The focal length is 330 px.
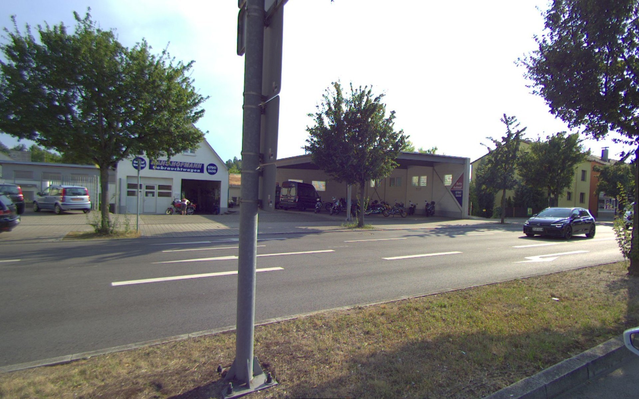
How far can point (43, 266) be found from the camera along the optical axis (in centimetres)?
691

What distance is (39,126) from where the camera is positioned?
11.4 meters

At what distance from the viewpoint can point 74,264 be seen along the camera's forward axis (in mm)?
7126

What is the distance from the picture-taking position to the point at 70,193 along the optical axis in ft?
58.4

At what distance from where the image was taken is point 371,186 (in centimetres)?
4223

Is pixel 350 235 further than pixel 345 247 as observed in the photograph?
Yes

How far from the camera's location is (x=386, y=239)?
41.0ft

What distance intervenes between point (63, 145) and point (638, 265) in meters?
18.3

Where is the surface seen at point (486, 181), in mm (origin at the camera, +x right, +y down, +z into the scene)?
(12564, -1497, 24985)

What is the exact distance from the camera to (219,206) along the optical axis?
1090 inches

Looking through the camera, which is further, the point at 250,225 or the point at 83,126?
the point at 83,126

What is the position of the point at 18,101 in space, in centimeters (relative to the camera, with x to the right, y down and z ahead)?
(-1002, -318, 1081)

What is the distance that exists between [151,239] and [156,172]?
15.4 m

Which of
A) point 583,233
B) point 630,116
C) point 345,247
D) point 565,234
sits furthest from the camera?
point 583,233

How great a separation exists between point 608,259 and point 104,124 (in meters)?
16.9

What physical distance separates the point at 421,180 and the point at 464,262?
2707 cm

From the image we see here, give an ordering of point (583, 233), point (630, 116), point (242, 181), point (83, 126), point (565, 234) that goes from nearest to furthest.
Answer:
point (242, 181) < point (630, 116) < point (83, 126) < point (565, 234) < point (583, 233)

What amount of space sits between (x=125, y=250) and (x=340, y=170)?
11.2 m

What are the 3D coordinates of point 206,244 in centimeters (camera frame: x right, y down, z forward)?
(-370, 131, 1053)

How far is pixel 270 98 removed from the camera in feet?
7.56

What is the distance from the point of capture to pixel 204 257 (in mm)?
8158

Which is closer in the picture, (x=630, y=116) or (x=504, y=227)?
(x=630, y=116)

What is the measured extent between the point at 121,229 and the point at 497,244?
14.2 meters
